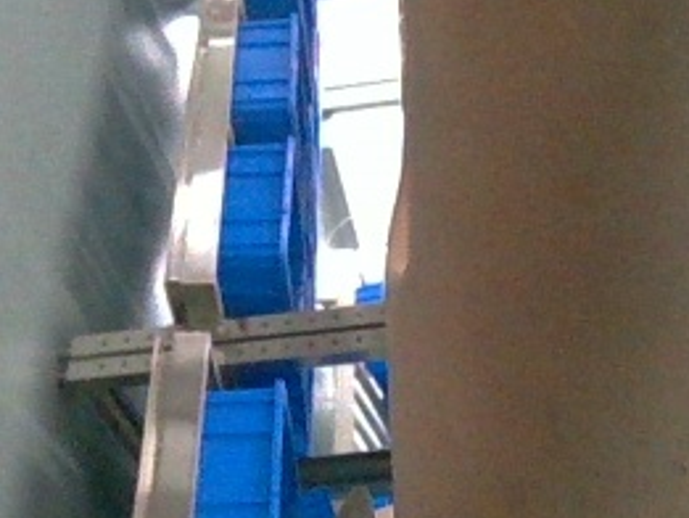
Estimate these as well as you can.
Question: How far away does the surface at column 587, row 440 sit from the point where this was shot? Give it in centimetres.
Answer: 6.3

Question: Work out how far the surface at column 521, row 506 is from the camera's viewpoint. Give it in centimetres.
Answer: 6.5

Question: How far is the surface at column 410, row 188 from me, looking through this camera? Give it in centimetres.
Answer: 6.5

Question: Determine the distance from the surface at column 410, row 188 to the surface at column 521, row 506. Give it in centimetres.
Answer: 2.1

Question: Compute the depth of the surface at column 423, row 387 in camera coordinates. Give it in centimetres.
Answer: 6.6

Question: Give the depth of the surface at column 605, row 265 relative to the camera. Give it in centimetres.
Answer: 6.0

